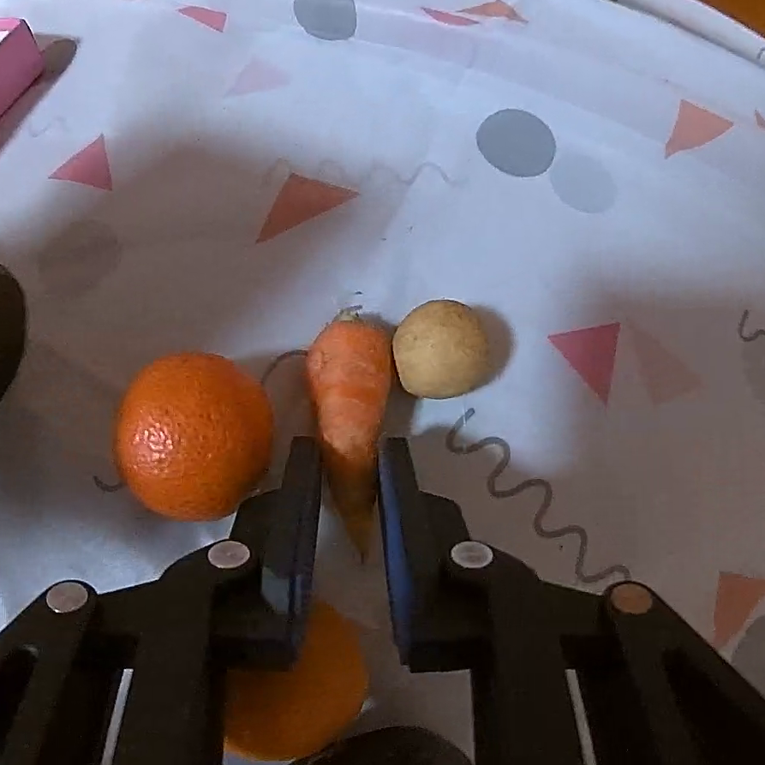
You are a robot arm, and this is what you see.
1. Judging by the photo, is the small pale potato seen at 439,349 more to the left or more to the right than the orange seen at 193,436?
Right
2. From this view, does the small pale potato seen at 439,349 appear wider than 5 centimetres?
Nope
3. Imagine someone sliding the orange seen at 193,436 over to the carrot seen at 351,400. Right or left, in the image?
Right
